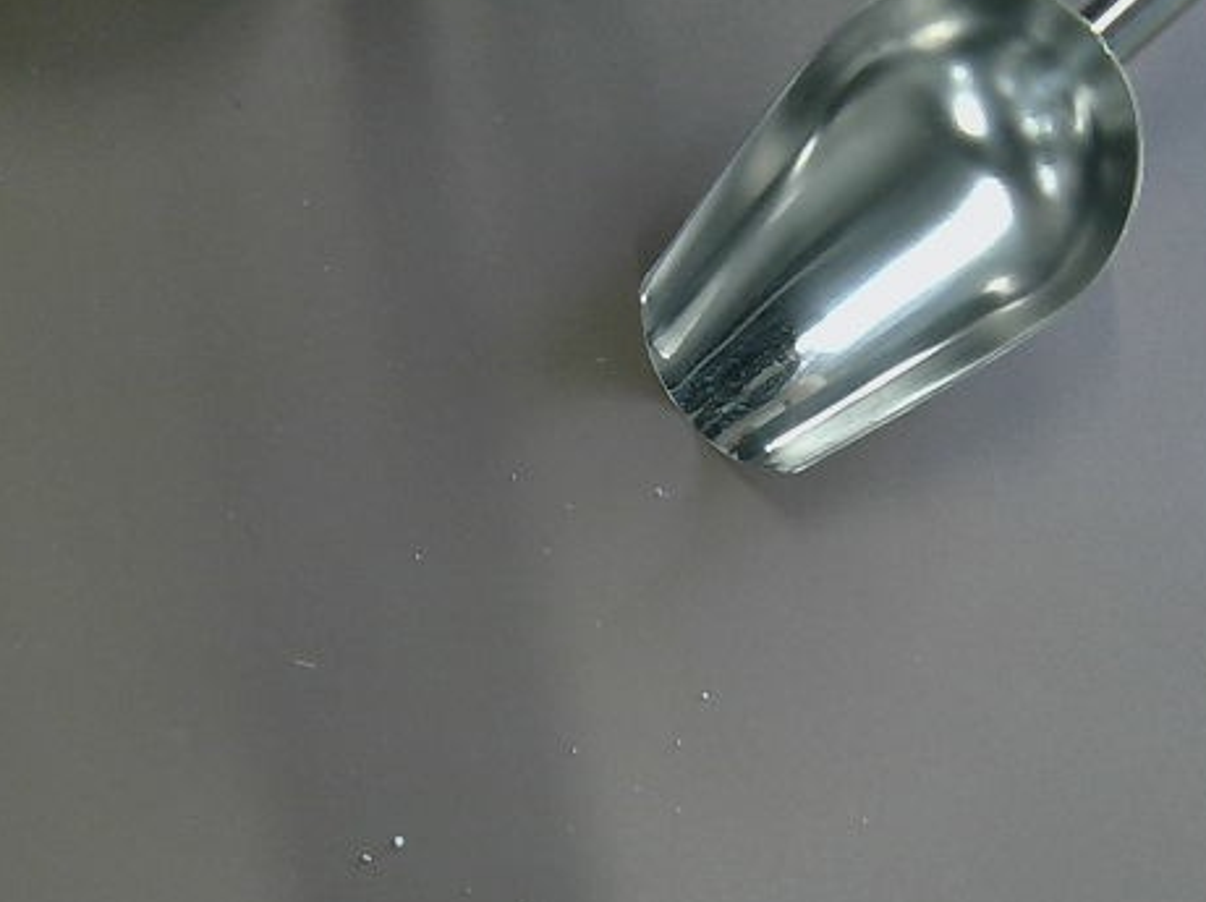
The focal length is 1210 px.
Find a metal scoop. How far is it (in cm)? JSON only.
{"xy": [932, 192], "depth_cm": 33.3}
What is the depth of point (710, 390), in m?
0.351
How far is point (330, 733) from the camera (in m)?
0.367
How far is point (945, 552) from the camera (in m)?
0.365
